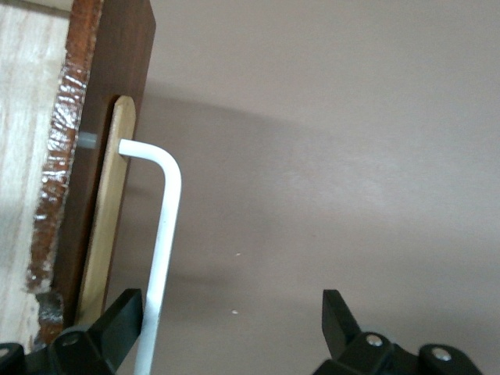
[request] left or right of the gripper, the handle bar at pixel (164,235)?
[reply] left
